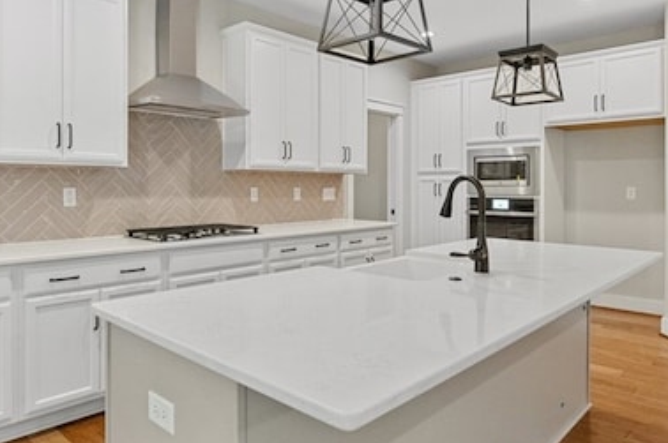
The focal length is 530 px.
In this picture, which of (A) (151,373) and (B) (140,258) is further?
(B) (140,258)

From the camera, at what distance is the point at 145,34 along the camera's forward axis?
146 inches

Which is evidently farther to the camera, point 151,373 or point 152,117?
point 152,117

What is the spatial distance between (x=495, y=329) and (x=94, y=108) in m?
2.74

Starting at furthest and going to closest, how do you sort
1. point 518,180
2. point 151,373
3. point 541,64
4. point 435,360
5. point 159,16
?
point 518,180 → point 159,16 → point 541,64 → point 151,373 → point 435,360

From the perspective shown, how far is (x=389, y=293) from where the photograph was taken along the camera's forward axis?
181cm

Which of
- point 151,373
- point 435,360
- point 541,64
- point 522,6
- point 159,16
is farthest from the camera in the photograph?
point 522,6

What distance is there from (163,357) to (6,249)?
198 centimetres

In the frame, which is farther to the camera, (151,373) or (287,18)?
(287,18)

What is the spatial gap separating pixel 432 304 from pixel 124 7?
2.78 metres

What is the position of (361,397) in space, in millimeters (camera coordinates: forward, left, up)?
(935, -46, -309)

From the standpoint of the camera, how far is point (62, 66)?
9.84ft

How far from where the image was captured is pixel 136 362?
151cm

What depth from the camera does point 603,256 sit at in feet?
8.64

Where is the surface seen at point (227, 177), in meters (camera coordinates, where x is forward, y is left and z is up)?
(4.27, 0.87, 0.36)

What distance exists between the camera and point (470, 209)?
577cm

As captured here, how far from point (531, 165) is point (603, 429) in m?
3.07

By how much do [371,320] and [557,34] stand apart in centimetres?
489

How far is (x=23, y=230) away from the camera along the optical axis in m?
3.14

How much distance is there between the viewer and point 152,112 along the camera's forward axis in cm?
371

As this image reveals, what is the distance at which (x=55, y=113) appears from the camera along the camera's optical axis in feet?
9.78

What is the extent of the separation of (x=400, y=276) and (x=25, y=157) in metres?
2.15

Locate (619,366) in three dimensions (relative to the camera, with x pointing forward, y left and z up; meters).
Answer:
(3.83, -2.01, -1.02)
